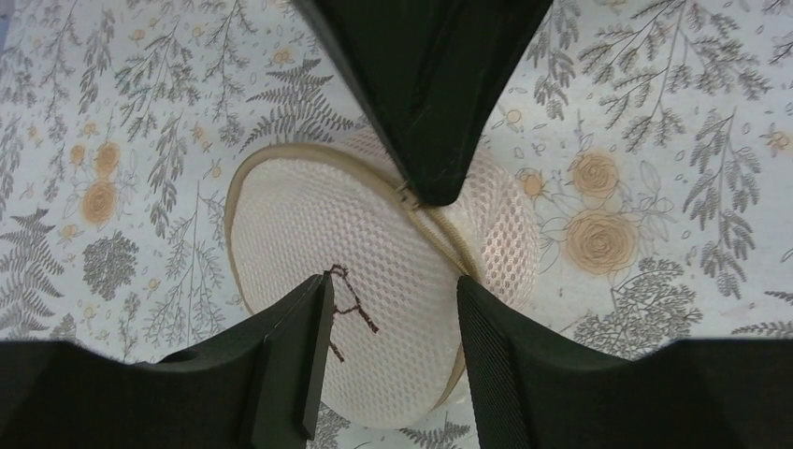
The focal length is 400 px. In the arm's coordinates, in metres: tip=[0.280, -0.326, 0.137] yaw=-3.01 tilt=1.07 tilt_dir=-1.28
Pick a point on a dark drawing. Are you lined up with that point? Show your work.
Dark drawing: pixel (111, 259)
Spot straight below the gripper: (399, 280)
Offset right in the picture ≈ -0.292 m
Offset up in the picture ≈ 0.027 m
Picture right, in the arm's axes = (cos(yaw), sin(yaw)) = (cos(-3.01), sin(-3.01)) = (-0.991, -0.131)
Picture up, in the arm's axes = (-sin(yaw), cos(yaw)) = (0.131, -0.991)
Move = offset right × picture right + offset up × picture up = -0.292 × (-0.991, -0.131) + 0.027 × (0.131, -0.991) = (0.293, 0.011) m
Target = tip + move = (0.280, -0.326) + (0.293, 0.011) = (0.573, -0.315) m
Length of the move = √(0.293² + 0.011²) = 0.293 m
Lined up (within 0.02 m)? 0.293 ≥ 0.02, so no
